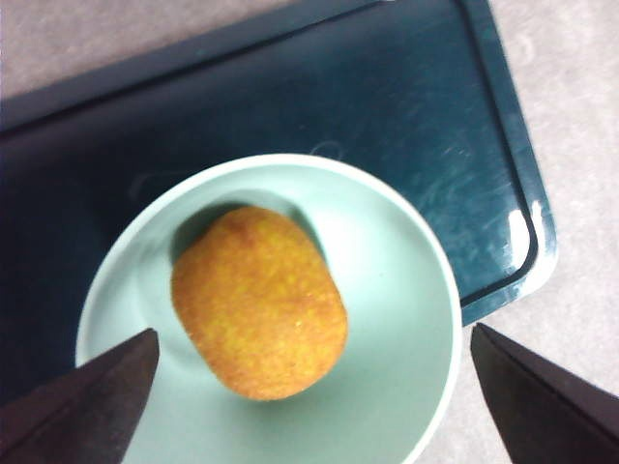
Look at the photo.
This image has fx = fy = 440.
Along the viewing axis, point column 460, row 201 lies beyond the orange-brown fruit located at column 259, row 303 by 7.0cm.
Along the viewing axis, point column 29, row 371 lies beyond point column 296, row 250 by 2.3cm.
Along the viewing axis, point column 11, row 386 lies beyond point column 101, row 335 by 3.7cm.
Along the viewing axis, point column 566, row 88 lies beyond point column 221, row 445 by 6.8cm.
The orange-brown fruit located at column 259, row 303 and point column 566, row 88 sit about 19.6cm from each other.
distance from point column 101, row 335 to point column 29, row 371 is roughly 6.5cm
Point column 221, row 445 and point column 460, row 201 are 14.9cm apart.
